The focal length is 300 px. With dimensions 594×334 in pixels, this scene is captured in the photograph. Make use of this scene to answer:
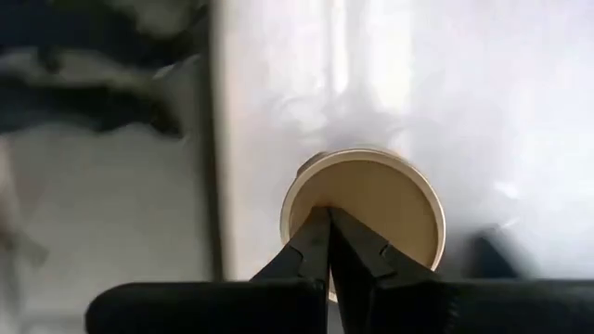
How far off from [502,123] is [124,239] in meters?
0.282

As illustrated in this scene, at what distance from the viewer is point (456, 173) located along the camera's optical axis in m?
0.190

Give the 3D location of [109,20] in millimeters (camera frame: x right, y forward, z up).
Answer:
(-137, 212, 105)

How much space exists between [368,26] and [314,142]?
0.259 feet

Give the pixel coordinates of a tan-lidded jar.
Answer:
[366, 215]

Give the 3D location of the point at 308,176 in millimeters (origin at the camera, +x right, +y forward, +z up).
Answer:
(2, 104, -3)

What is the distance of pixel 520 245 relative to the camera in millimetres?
190

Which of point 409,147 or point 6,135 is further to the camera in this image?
point 6,135

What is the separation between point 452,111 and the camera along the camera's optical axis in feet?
0.606

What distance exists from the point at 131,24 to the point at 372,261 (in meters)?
0.232

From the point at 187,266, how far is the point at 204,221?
4.1cm

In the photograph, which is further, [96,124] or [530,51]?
[96,124]

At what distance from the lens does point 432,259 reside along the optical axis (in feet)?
0.334

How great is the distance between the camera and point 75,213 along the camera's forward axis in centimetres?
24.3

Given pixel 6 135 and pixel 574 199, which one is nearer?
pixel 574 199

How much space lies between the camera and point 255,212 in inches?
8.50

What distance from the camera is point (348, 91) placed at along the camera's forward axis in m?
0.193

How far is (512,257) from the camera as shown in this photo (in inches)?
7.57

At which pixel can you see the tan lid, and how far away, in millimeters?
[390,200], 103 millimeters
